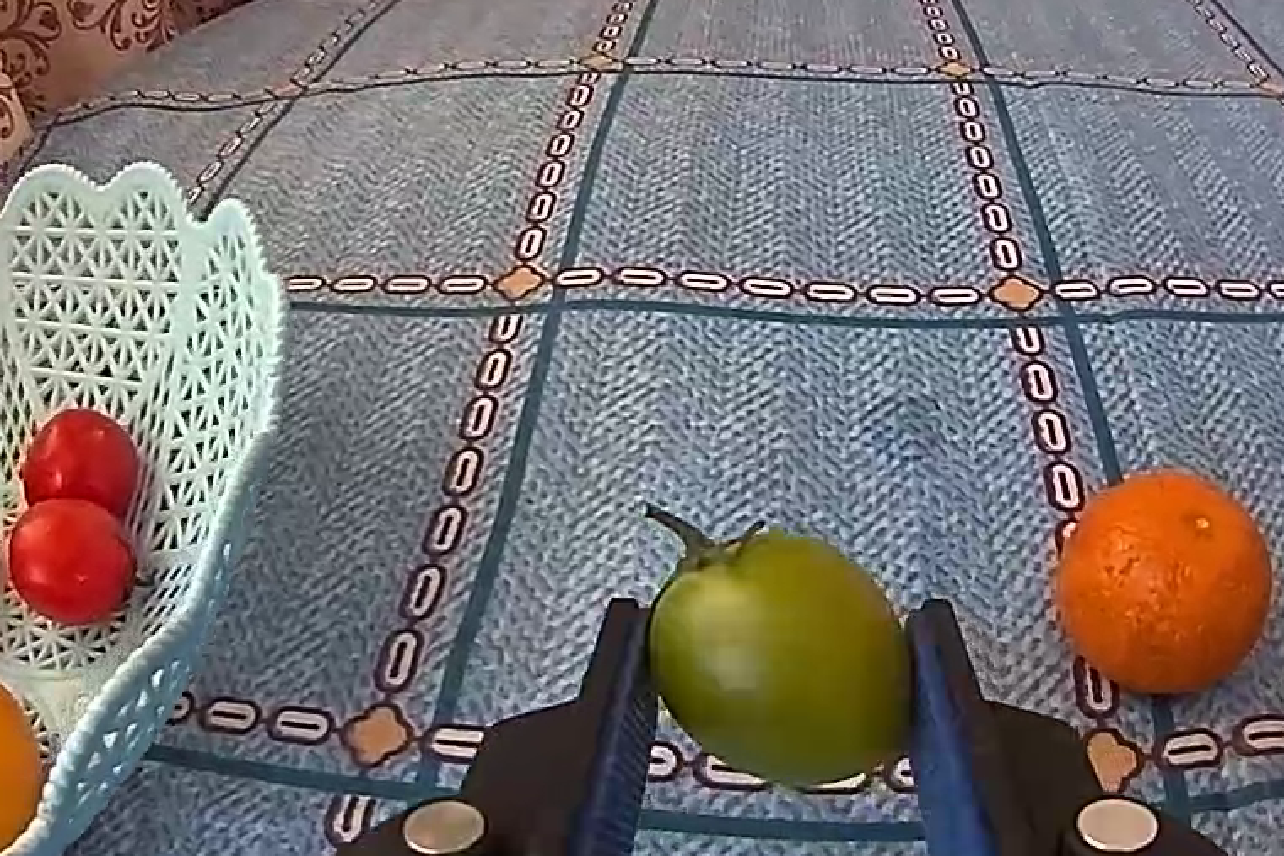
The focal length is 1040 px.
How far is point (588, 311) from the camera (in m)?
0.254
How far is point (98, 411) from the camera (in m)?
0.197
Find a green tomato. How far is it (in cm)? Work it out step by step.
Location: (780, 657)
Edge pixels: (648, 649), (910, 649)
Size in pixels = 910 - 648 = 262 px
True size: about 2.9 cm
Depth = focal length * true size / size in pixels = 1040 * 2.9 / 262 = 11.5 cm
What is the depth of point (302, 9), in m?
0.445
